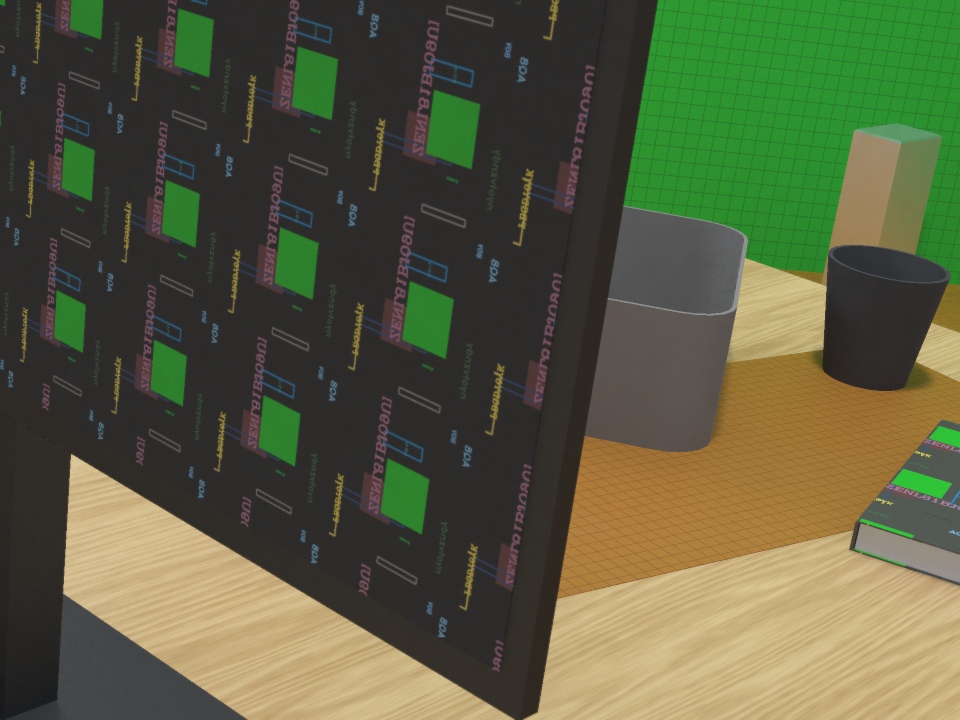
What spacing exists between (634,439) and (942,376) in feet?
1.064

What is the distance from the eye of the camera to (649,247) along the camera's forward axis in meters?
1.239

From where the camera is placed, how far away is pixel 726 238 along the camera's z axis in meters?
1.220

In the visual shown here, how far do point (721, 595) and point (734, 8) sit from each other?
278.0cm

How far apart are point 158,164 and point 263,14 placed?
2.71 inches

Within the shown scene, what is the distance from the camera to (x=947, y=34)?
357.9 centimetres

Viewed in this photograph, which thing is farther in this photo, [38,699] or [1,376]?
[38,699]

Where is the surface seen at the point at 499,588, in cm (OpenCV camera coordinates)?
(0.5, 6.2, 45.9)

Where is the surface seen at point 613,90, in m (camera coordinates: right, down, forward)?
(0.032, -0.064, 0.406)

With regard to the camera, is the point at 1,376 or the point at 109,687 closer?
the point at 1,376

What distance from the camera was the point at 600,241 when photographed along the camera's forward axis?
1.370 feet

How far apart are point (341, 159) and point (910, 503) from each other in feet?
1.938

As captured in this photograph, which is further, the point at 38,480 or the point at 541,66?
the point at 38,480

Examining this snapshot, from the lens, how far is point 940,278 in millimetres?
1207

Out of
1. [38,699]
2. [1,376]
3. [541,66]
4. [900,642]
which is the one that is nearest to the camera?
[541,66]

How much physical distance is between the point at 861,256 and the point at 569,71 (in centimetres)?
86.4

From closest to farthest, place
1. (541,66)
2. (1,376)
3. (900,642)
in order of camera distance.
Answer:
1. (541,66)
2. (1,376)
3. (900,642)

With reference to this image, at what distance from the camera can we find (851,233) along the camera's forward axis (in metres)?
3.404

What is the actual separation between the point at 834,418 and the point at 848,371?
0.246 ft

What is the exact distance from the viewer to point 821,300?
139.6 cm

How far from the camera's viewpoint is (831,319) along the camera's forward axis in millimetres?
1204

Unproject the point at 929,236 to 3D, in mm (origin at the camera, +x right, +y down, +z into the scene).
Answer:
(989, -272, 3741)

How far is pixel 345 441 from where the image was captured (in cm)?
49.0
